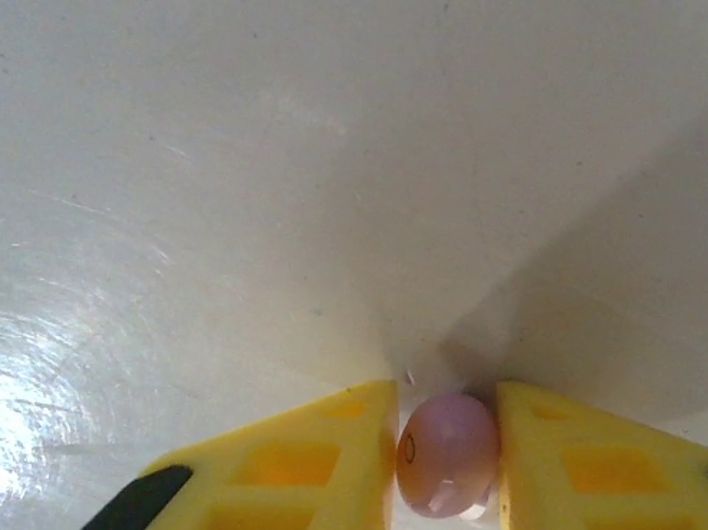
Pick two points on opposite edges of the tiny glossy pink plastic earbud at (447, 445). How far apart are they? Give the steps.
Physical size ≈ 1.9 cm
Edge pixels: (445, 518), (450, 392)
Apparent size = √((450 − 445)² + (518 − 392)²) = 126 px
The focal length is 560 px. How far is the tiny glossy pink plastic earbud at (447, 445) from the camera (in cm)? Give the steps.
Distance = focal length × physical size ÷ apparent size = 560 × 1.9 ÷ 126 = 8.4 cm
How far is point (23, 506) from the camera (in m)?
0.142
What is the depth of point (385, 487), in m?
0.078
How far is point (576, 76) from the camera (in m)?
0.061
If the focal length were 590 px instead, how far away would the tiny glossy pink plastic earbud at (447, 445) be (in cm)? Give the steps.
Distance = focal length × physical size ÷ apparent size = 590 × 1.9 ÷ 126 = 8.9 cm
